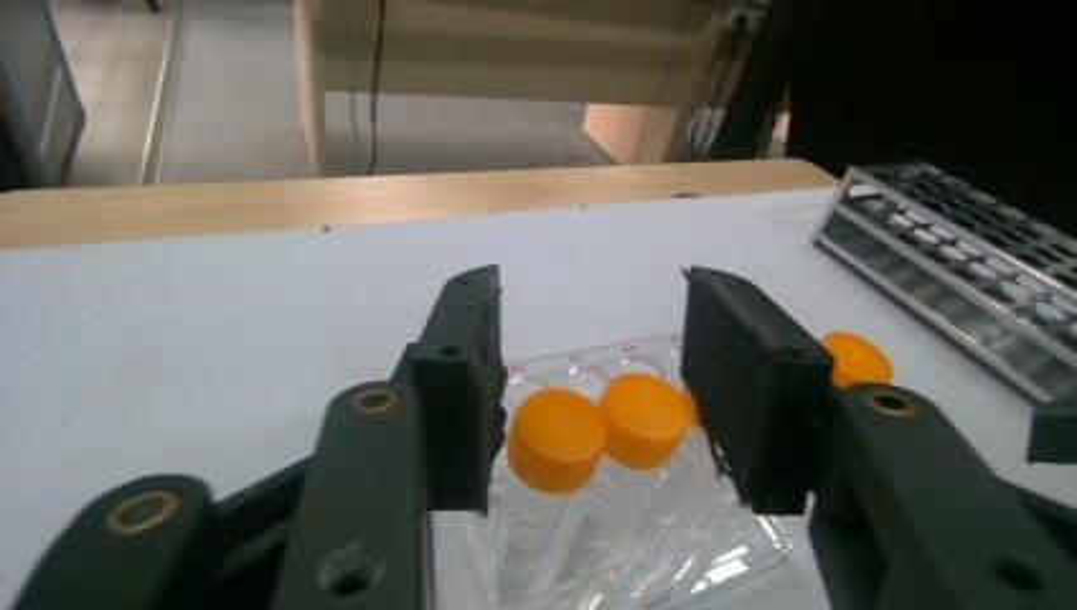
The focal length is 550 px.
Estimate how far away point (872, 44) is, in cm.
120.6
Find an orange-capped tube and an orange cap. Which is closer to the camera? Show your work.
Orange-capped tube: at (862, 362), depth ≈ 15.6 cm
Orange cap: at (555, 443), depth ≈ 11.5 cm
Depths: 11.5 < 15.6
Closer: orange cap
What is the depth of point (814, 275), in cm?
43.5
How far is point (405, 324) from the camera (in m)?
0.31
